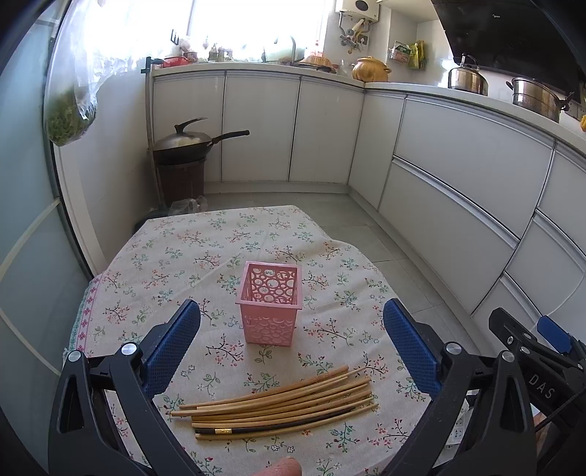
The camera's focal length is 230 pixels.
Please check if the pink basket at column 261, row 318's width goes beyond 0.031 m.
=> Yes
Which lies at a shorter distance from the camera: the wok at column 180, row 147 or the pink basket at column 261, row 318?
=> pink basket
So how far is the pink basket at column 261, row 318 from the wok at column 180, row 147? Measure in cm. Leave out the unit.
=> 83.2
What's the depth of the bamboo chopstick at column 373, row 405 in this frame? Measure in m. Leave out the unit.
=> 0.230
